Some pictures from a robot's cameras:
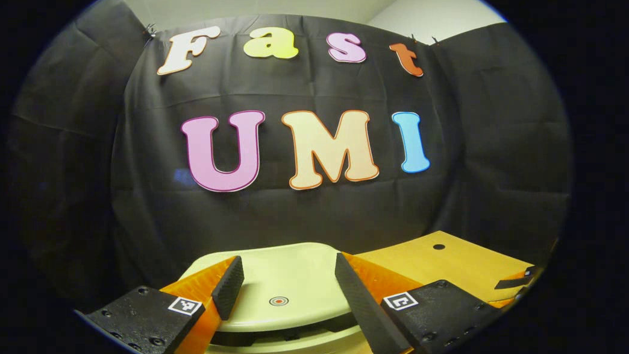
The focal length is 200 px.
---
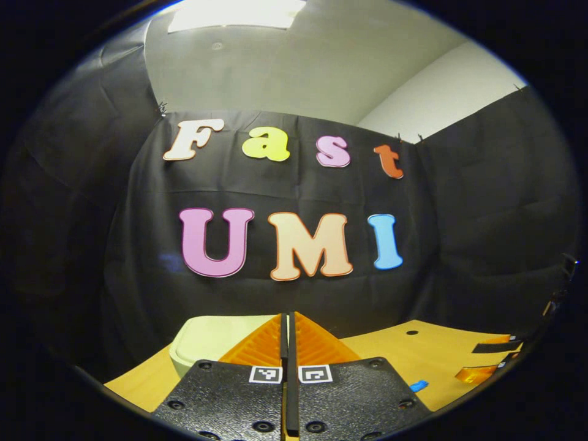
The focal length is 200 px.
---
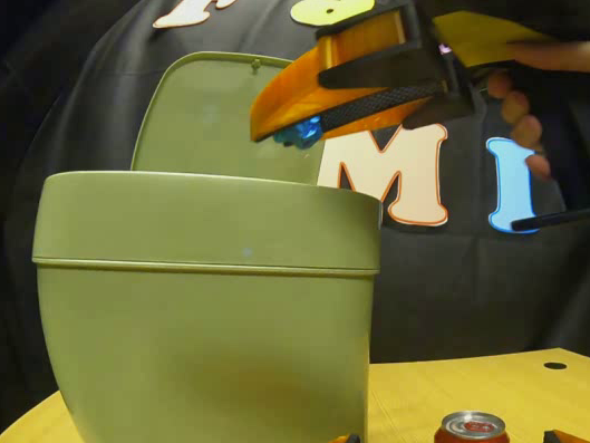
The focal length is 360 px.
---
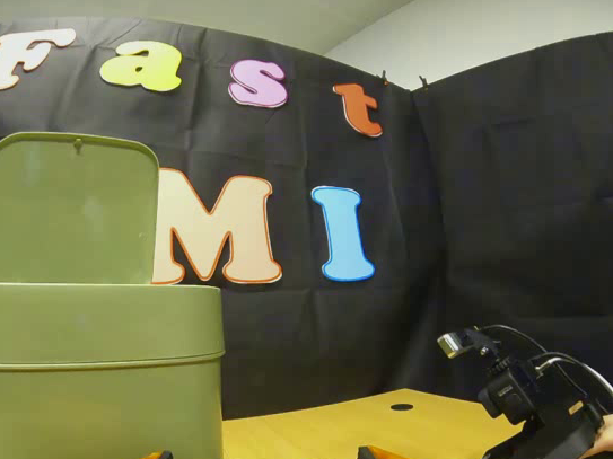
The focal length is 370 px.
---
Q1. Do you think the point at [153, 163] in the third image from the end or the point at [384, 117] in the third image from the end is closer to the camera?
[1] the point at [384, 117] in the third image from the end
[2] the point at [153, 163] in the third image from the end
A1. [2] the point at [153, 163] in the third image from the end

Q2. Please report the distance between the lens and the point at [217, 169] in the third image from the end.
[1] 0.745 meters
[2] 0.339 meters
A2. [1] 0.745 meters

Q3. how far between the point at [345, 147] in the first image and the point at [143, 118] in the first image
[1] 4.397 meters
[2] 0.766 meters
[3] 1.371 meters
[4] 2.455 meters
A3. [2] 0.766 meters

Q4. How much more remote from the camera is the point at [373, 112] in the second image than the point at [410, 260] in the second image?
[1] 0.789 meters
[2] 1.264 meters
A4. [1] 0.789 meters

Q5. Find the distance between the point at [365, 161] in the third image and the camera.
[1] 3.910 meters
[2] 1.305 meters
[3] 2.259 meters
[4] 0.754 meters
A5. [4] 0.754 meters

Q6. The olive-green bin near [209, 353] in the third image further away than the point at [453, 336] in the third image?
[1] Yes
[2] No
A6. [2] No

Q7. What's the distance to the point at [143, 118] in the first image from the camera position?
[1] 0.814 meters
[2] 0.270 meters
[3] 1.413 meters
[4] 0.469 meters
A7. [4] 0.469 meters

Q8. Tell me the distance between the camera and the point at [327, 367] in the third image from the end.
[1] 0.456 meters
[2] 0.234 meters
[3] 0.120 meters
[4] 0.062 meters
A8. [4] 0.062 meters

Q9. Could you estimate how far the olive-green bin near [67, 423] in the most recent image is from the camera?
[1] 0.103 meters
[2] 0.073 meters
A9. [1] 0.103 meters

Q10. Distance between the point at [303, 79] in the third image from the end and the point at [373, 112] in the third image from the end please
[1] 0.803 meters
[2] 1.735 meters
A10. [1] 0.803 meters

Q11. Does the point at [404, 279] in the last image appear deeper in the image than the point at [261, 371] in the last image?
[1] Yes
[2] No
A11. [1] Yes

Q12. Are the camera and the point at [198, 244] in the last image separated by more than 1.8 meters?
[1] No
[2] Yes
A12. [1] No

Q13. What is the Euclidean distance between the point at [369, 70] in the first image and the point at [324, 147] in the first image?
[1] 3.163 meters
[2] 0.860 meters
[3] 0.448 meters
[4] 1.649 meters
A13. [3] 0.448 meters

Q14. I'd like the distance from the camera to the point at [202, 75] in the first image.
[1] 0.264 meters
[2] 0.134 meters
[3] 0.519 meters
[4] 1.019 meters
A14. [3] 0.519 meters

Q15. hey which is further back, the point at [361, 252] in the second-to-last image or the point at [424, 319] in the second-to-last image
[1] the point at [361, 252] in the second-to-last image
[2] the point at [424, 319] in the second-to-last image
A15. [2] the point at [424, 319] in the second-to-last image

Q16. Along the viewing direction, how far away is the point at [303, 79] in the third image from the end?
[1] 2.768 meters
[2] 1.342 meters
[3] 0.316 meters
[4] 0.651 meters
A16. [2] 1.342 meters

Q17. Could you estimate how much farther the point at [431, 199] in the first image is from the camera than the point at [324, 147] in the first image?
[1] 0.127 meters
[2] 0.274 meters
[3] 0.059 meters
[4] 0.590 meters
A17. [1] 0.127 meters

